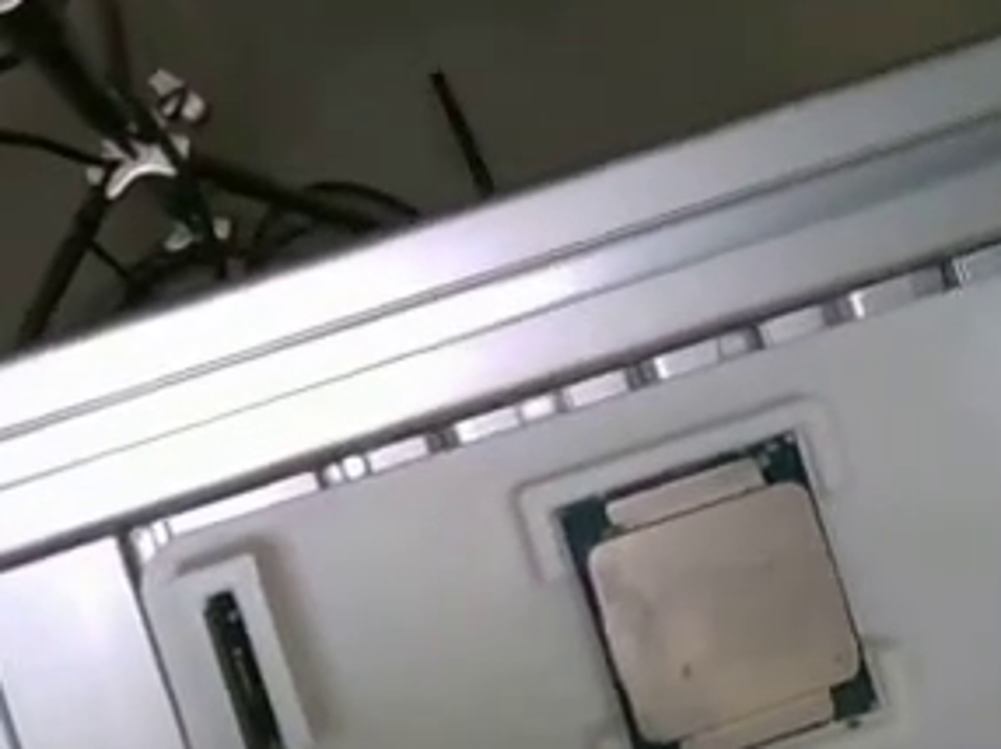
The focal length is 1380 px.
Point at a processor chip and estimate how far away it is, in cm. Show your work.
Pixel: (705, 565)
Edge pixels: (675, 473), (762, 743)
Apparent span = sqrt((762 - 675)^2 + (743 - 473)^2) = 284 px
Real span ≈ 5.0 cm
Distance = focal length * real span / apparent span = 1380 * 5.0 / 284 = 24.3 cm
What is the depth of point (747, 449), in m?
0.25
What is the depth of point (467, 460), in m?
0.26
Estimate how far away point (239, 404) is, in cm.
26.2
